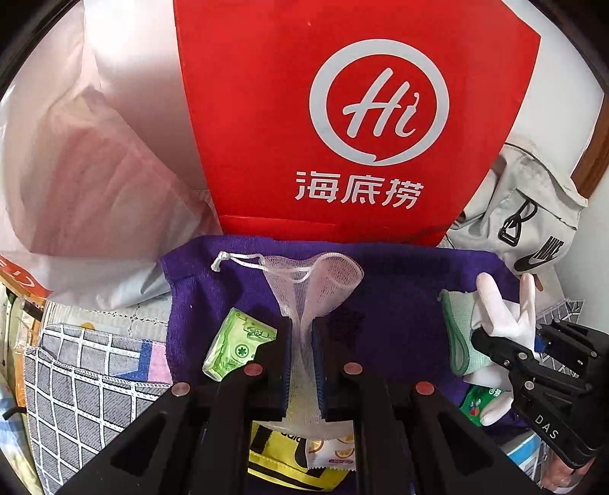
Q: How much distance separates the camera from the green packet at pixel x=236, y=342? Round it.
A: ~15 centimeters
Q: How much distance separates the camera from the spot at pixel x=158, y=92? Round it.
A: ~15 centimeters
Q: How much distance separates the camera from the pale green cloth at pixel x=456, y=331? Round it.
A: ~14 centimeters
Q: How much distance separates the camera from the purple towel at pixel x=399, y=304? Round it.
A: ~21 centimeters
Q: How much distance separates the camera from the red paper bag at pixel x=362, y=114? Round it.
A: ~11 centimeters
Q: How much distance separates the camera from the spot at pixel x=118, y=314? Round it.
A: ~18 centimeters
